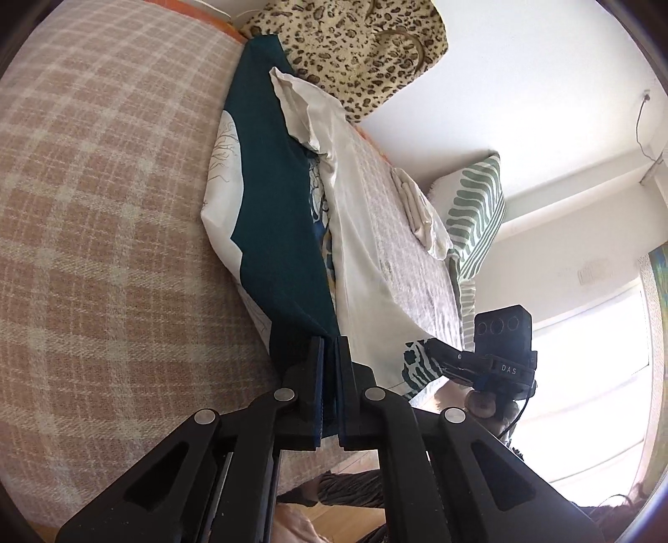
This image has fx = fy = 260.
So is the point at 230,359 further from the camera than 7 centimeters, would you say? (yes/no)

yes

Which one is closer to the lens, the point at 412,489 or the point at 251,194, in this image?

the point at 412,489

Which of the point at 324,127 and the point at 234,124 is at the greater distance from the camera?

the point at 324,127

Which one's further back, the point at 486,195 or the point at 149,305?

the point at 486,195

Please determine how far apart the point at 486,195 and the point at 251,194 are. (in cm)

99.1 centimeters

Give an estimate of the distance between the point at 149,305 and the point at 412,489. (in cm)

14.0 centimeters

